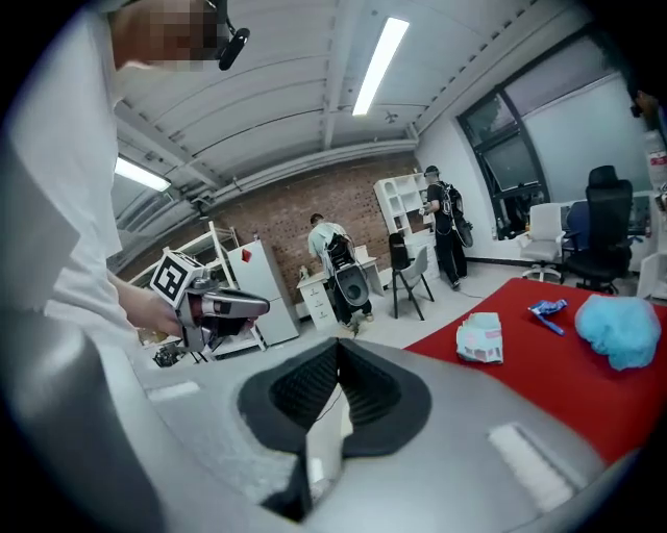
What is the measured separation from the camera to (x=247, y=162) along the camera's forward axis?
214.0cm

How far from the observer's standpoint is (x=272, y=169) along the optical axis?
205.7 cm

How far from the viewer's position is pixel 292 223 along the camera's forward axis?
2.59m

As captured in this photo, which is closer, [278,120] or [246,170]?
[278,120]

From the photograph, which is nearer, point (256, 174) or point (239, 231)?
point (256, 174)

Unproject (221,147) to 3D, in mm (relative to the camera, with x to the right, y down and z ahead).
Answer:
(-1590, -1550, 1554)

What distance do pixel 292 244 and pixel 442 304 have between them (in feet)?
7.93

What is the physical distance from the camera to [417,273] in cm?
155.4

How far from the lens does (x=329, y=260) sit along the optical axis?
1763 millimetres

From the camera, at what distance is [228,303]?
0.21 metres

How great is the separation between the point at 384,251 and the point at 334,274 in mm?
1454

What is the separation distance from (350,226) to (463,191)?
2.10 m

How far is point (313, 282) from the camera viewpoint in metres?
2.15

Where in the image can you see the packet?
(479, 338)

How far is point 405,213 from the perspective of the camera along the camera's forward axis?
2570mm

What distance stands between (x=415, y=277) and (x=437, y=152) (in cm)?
253.1

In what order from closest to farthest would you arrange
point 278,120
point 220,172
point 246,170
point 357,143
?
1. point 278,120
2. point 220,172
3. point 246,170
4. point 357,143

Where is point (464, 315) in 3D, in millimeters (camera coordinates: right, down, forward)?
(396, 173, 403)
